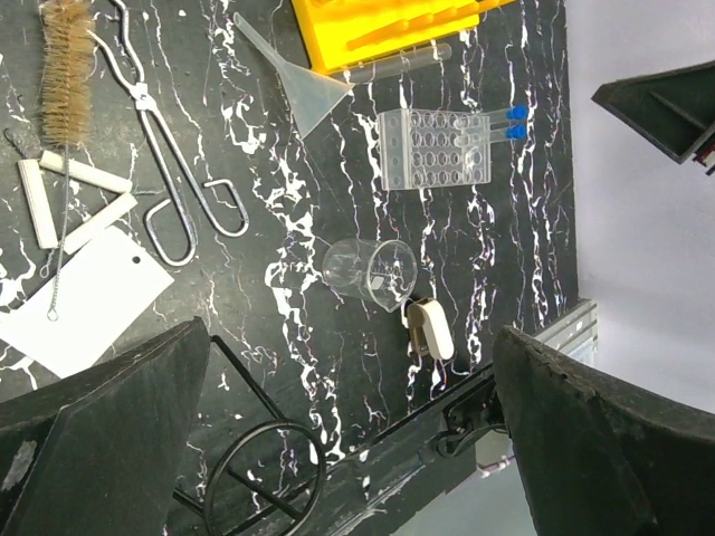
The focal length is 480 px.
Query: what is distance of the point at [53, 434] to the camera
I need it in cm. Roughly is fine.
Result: Estimated at 7 cm.
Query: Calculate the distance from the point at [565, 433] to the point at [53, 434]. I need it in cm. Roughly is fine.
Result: Around 9 cm, point to point.
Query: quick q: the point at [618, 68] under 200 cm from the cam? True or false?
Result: True.
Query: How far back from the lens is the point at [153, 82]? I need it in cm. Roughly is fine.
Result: I'd estimate 34 cm.
